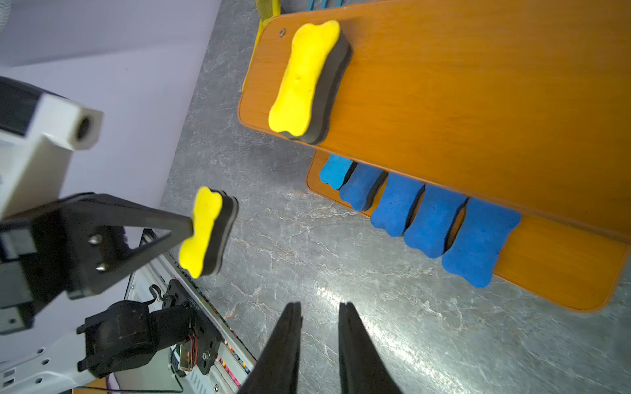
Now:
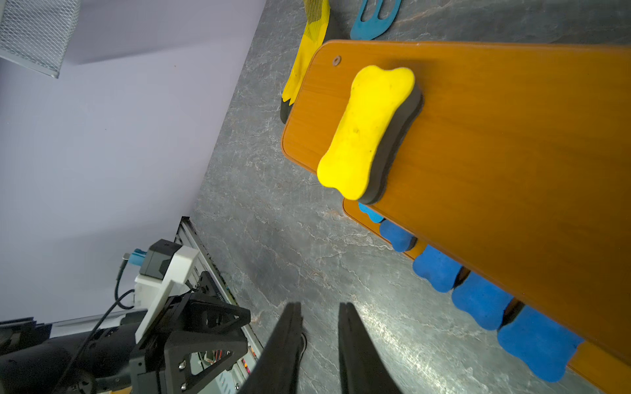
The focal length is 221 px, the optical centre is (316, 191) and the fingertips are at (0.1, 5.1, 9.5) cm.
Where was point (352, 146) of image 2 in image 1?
[295, 91]
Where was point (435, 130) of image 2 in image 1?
[362, 72]
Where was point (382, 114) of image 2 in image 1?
[317, 59]
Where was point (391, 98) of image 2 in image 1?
[323, 45]
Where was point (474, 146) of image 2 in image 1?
[391, 77]
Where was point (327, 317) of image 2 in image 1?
[301, 292]
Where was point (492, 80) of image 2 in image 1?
[399, 25]
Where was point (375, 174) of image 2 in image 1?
[316, 111]
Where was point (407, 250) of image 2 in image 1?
[365, 210]
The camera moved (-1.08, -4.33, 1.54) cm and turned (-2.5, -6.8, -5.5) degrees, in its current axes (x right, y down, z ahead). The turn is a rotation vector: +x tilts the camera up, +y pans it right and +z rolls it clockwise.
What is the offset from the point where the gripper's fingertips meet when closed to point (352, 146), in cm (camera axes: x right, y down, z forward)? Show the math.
Match in image 1: (295, 91)
Lens distortion: small
Without the rotation = (295, 91) rotated by (2.5, 6.8, 5.5) degrees = (331, 79)
Parallax in y = 79 - 146 = -67 px
Pixels from centre = 79 - 191 = -112 px
Depth = (focal length * move down - pixels from centre * move ahead) / parallax = (221 * (-4.33) - (-112) * 1.54) / (-67) = (-956.93 - (-172.48)) / (-67) = -784.45 / (-67) = 11.7 cm
Right of the camera: about 1.9 cm
Down from the camera: about -2.2 cm
From the fingertips = (right, down, depth) - fingertips = (1.9, -2.2, 11.7) - (0.1, 5.1, 9.5) = (1.8, -7.3, 2.2) cm
Between the fingers? no
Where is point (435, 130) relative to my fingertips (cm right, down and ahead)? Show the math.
Match in image 1: (362, 72)
Lens distortion: small, but non-square pixels can throw off triangulation
Estimated depth: about 12.0 cm
Right of the camera: about 6.4 cm
Down from the camera: about -3.1 cm
From the fingertips = (right, down, depth) - fingertips = (6.4, -3.1, 12.0) - (0.1, 5.1, 9.5) = (6.3, -8.2, 2.5) cm
Between the fingers? no
